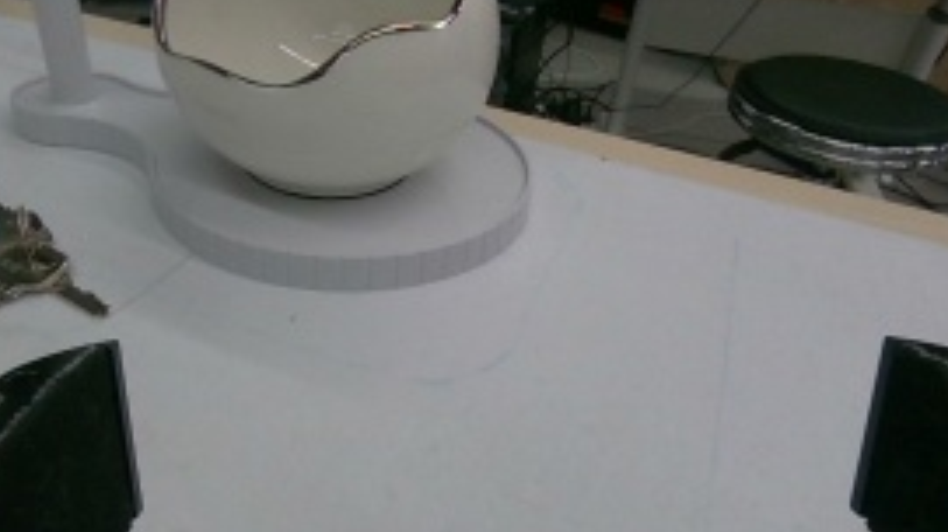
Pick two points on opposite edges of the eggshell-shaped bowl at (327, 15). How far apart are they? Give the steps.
Real size ≈ 12.2 cm
Opposite edges: (159, 57), (494, 57)
Size in pixels = 494 - 159 = 335 px
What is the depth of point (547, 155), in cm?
38.8
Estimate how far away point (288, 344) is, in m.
0.258
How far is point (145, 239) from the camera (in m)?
0.300
